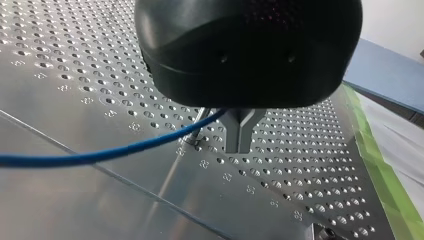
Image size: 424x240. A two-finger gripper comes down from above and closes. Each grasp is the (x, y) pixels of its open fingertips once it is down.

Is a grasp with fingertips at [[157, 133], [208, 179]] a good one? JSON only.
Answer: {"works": true}

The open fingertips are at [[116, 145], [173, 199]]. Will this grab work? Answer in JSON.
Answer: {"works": false, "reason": "misses"}

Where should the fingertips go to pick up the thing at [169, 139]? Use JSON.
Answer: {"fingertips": [[102, 149], [211, 141]]}

